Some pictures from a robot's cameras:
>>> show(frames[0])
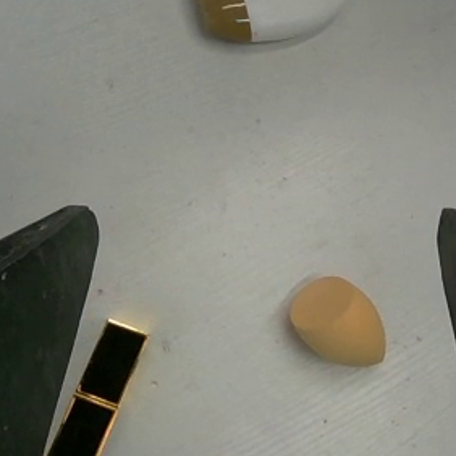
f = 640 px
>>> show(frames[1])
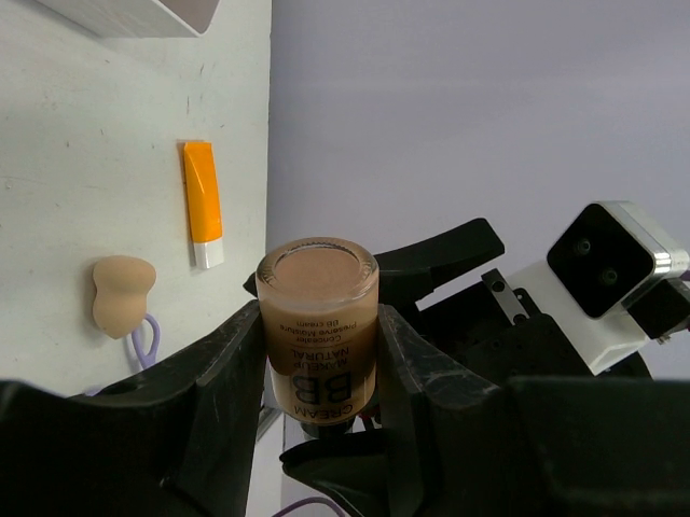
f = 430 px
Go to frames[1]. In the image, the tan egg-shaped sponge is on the left.
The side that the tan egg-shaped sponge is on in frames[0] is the right.
